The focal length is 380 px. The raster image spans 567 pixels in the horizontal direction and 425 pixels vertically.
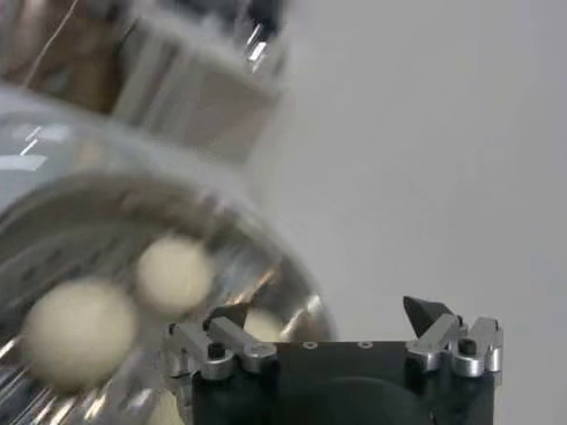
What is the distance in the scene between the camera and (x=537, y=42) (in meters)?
0.501

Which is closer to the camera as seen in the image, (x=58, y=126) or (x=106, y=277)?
(x=106, y=277)

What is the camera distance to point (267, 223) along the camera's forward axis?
85.9cm

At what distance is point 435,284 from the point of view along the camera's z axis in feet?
1.742

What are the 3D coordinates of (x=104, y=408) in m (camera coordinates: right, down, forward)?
(-0.133, 0.145, 0.288)

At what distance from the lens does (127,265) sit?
393 mm

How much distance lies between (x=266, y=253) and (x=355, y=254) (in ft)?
0.867

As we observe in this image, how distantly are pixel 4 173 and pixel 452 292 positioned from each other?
0.658 metres

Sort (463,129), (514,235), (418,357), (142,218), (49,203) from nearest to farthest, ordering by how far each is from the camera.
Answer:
(418,357)
(49,203)
(142,218)
(514,235)
(463,129)

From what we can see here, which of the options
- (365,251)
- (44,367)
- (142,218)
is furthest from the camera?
(365,251)

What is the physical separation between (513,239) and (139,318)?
1.467 ft

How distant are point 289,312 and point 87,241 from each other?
211 millimetres

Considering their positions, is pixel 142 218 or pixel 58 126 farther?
pixel 58 126

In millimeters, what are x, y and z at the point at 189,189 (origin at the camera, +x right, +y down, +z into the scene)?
(-98, -24, 410)

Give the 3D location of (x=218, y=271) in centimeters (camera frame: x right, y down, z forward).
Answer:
(-7.2, 6.7, 43.5)

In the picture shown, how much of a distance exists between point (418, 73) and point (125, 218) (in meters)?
0.518

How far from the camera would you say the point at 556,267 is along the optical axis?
42.5 cm

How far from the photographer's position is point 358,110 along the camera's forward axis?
724 mm

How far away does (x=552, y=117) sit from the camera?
466 mm

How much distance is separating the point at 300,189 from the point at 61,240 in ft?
1.653

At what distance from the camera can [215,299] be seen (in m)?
0.415

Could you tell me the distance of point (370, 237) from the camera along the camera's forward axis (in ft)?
2.094
